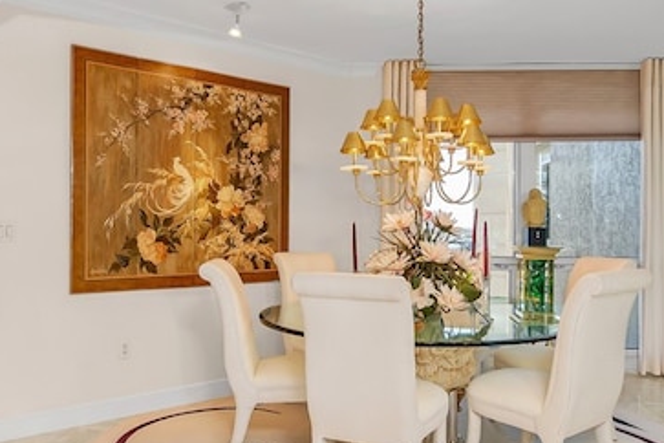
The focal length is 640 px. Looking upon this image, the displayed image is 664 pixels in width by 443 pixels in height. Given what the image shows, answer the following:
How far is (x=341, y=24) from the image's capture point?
4276 millimetres

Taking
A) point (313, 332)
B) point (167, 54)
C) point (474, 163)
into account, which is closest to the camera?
point (313, 332)

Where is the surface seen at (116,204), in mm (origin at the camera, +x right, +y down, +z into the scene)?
(-1355, -108, 4012)

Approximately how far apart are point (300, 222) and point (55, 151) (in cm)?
190

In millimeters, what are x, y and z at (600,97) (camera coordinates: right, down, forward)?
(2196, -1007, 5270)

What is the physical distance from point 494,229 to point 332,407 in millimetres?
3495

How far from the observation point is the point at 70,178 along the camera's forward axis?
3.82 meters

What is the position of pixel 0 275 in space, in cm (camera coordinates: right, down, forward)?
(-186, 30, 357)

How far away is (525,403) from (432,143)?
142 centimetres

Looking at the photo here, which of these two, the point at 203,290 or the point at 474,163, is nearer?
the point at 474,163

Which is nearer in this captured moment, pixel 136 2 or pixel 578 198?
pixel 136 2

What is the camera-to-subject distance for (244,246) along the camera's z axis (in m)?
4.63

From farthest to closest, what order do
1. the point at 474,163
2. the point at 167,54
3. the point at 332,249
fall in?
the point at 332,249 > the point at 167,54 > the point at 474,163

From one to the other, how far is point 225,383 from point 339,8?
2.67 m

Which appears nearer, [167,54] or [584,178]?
[167,54]

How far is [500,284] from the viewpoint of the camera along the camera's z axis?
5641mm

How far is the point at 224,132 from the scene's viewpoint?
14.8 ft

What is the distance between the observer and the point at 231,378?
314 centimetres

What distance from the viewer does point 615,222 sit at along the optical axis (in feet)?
18.0

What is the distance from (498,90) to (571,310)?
123 inches

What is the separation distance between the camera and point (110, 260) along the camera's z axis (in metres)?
4.00

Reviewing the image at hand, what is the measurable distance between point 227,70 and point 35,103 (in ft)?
4.47

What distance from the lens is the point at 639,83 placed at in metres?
5.26
